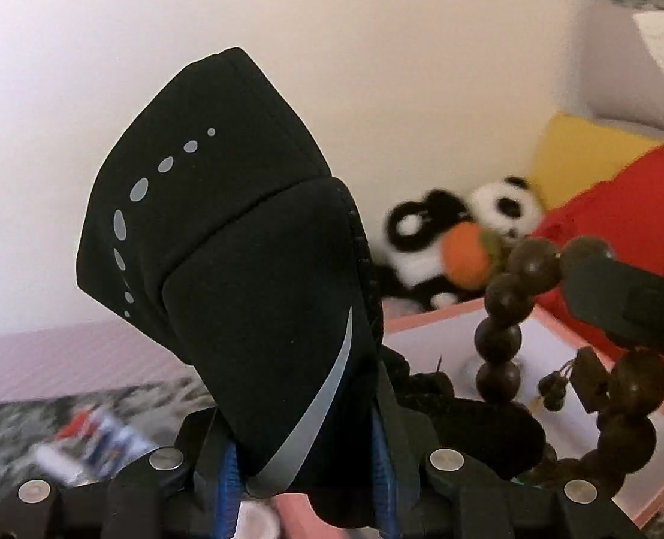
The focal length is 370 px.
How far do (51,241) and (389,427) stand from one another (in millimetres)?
592

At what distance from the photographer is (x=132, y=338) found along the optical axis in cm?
47.4

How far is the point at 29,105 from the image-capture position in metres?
0.390

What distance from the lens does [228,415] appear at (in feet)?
0.268

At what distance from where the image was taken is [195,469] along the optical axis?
6.9 centimetres

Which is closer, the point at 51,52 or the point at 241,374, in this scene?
the point at 241,374

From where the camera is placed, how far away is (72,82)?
0.400 metres

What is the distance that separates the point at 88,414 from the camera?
36.2cm

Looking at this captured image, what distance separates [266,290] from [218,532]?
0.158 feet

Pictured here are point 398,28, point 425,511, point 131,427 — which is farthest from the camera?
point 398,28

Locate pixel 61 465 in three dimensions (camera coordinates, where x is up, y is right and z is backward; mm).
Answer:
(-202, -266, -298)

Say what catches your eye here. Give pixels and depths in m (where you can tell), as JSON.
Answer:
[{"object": "small packet", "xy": [96, 442], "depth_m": 0.332}, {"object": "yellow cushion", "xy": [576, 156]}, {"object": "black glove", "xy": [223, 245], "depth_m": 0.074}, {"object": "white lid", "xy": [252, 534], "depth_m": 0.269}]

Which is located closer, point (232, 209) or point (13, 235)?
point (232, 209)

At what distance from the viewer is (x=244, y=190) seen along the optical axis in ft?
0.252

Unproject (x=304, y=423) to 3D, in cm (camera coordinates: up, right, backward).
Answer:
(-3.4, -0.6, -8.4)

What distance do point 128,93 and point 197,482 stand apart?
1.696 ft

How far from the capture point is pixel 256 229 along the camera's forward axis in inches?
2.99

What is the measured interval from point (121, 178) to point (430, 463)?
0.286ft
